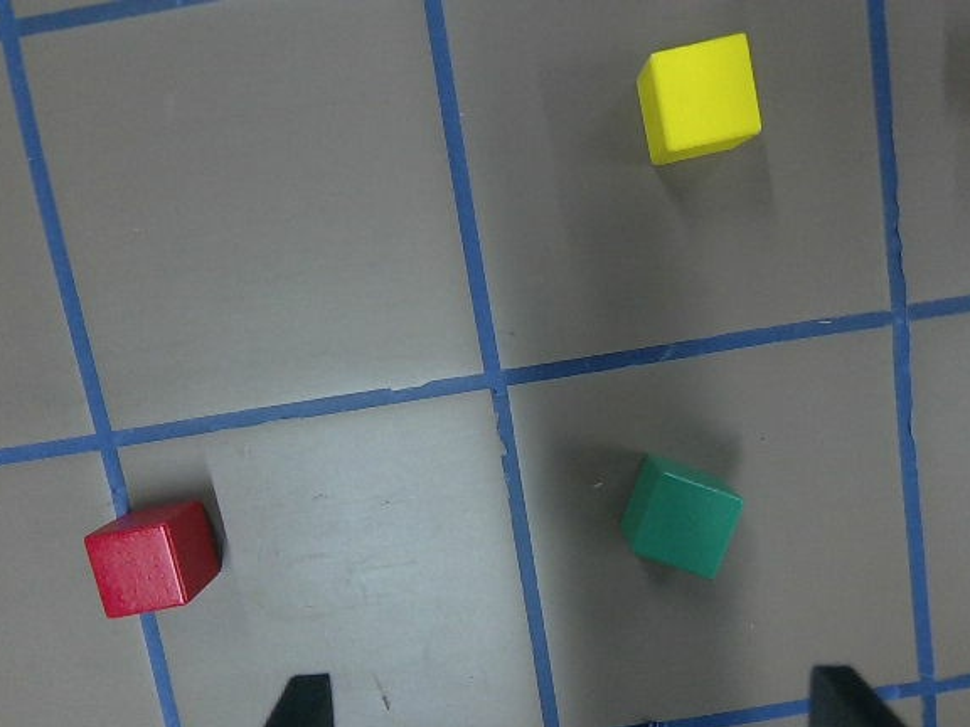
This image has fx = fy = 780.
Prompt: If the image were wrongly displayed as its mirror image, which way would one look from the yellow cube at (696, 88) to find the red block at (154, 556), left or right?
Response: right

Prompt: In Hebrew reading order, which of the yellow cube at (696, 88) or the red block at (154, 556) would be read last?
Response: the red block

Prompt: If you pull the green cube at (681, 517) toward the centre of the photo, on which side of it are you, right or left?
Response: left

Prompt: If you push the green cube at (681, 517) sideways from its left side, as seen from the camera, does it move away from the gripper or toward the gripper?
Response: away from the gripper

